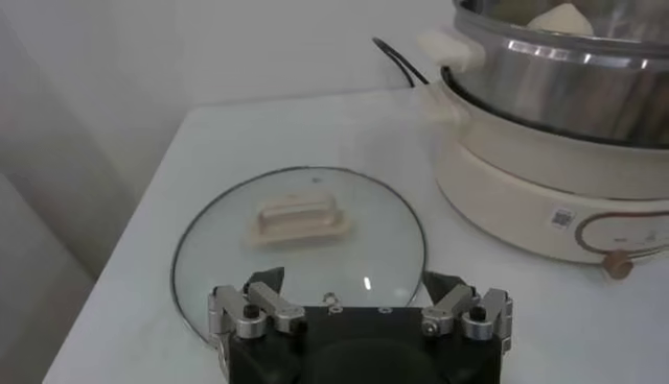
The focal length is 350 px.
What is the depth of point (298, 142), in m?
0.548
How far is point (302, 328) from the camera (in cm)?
14.6
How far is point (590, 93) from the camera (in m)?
0.251
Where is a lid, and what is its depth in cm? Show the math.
Location: (315, 220)
Endpoints: (172, 266), (419, 224)
Span in pixels = sqrt((419 - 172)^2 + (266 - 224)^2) = 251 px
Real span: about 27.5 cm
Distance = focal length * real span / span in pixels = 350 * 27.5 / 251 = 38.3 cm
